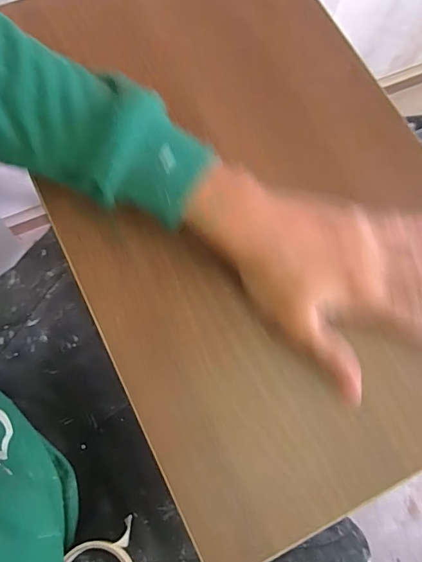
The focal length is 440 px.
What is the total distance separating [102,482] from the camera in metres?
0.52

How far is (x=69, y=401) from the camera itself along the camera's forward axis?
54.2 centimetres

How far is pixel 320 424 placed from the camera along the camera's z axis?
0.30m

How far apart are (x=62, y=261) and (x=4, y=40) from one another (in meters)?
0.34

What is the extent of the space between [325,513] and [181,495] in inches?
3.75

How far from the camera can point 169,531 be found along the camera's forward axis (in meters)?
0.48

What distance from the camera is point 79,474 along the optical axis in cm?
53.5

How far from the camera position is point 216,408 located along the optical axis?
0.30 meters

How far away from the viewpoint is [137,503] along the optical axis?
49.1cm

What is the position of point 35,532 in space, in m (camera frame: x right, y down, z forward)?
(-0.164, 0.234, 0.391)

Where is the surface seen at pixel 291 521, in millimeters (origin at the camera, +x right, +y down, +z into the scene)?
(51, 158, 281)

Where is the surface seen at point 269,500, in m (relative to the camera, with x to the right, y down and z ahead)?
(0.037, 0.144, 0.282)

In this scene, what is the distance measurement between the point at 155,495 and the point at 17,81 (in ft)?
1.42

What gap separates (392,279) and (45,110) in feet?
0.84

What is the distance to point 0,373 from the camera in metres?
0.53

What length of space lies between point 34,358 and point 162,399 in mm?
307

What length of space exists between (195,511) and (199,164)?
0.23m

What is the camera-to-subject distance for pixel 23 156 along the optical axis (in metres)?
0.29
